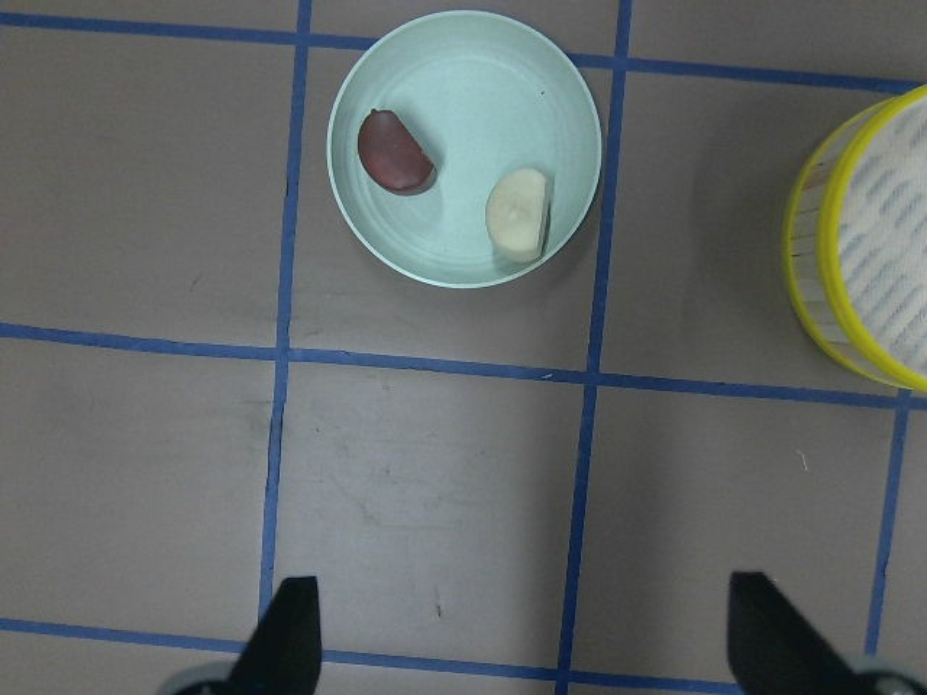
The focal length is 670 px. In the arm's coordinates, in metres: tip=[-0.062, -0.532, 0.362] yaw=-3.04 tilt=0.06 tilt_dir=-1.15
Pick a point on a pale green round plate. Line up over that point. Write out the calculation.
Pale green round plate: at (487, 94)
Going straight down, the gripper lands at: (493, 402)
Error right in the image ≈ -0.002 m
Error up in the image ≈ 0.234 m
Image right, in the arm's axes = (cos(yaw), sin(yaw)) = (cos(-3.04), sin(-3.04)) = (-0.995, -0.101)
Image up, in the arm's axes = (-sin(yaw), cos(yaw)) = (0.101, -0.995)
Move = error right × image right + error up × image up = -0.002 × (-0.995, -0.101) + 0.234 × (0.101, -0.995) = (0.026, -0.233) m
Target = tip + move = (-0.062, -0.532) + (0.026, -0.233) = (-0.036, -0.765) m
Length of the move = √(0.026² + (-0.233)²) = 0.234 m
Lined up before the move (within 0.02 m)? 0.234 ≥ 0.02, so no
